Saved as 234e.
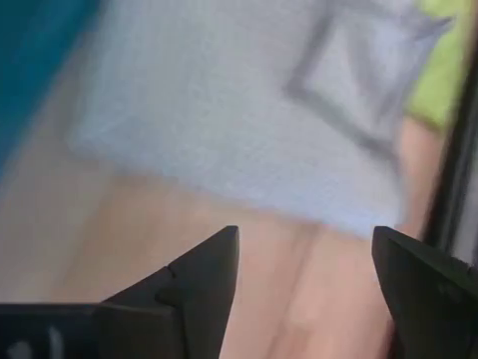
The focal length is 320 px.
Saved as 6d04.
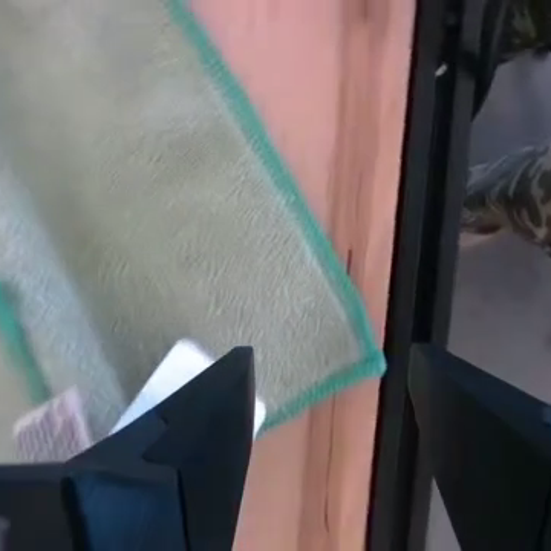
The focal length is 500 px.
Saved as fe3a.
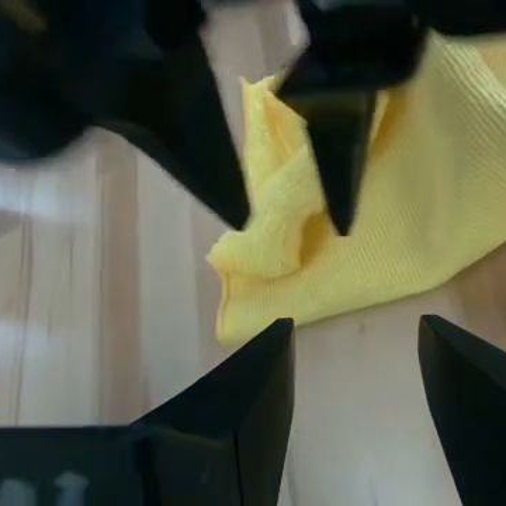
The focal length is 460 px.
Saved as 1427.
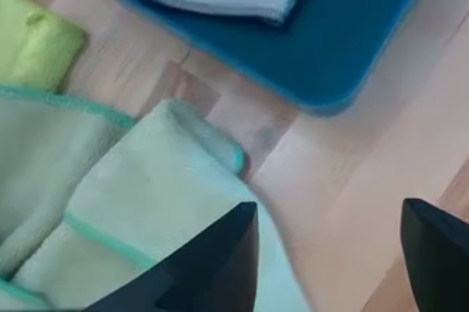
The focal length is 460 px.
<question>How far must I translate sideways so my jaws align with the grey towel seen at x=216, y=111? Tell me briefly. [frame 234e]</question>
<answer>4.5 centimetres to the left, more or less.</answer>
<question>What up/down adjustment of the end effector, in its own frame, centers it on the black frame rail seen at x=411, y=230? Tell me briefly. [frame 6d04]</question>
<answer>Move 1.5 centimetres up.</answer>
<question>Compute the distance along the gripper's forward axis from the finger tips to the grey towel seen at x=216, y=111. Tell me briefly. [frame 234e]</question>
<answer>Roughly 8.5 centimetres ahead of the tips.</answer>
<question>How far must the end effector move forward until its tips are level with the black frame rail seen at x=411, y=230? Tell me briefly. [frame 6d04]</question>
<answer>The black frame rail seen at x=411, y=230 is 6.3 centimetres ahead.</answer>
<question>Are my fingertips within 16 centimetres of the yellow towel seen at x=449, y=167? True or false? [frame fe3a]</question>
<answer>True</answer>
